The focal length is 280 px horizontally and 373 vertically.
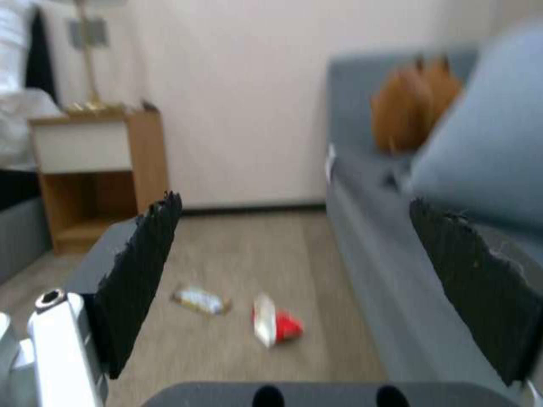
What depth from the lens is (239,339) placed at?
0.736 meters

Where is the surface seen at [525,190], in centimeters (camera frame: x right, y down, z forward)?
(34.4, -1.3, 37.2)

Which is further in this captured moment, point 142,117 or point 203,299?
point 142,117

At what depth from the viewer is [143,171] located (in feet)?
3.882

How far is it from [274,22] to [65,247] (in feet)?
3.915

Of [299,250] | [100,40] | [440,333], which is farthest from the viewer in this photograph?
[100,40]

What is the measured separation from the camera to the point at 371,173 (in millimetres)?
675

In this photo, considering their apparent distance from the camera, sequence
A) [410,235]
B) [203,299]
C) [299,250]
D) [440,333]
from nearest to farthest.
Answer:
[440,333] → [410,235] → [203,299] → [299,250]

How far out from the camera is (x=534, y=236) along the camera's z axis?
14.36 inches

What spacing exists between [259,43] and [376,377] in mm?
1156

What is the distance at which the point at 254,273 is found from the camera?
101.0 centimetres

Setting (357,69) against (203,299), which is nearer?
(203,299)

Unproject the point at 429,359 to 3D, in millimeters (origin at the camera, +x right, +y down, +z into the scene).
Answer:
(213, 160, 371)

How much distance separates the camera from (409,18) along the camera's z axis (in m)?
1.270

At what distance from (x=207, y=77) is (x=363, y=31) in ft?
2.509

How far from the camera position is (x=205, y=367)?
0.663 m

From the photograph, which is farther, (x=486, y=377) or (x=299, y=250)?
(x=299, y=250)

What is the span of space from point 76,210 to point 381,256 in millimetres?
1338

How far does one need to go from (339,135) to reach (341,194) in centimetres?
39.4

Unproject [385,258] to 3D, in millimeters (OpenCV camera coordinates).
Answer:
(213, 77, 516)

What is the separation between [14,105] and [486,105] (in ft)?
5.002

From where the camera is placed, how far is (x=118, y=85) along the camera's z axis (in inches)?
54.04

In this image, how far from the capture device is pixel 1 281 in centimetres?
98.5
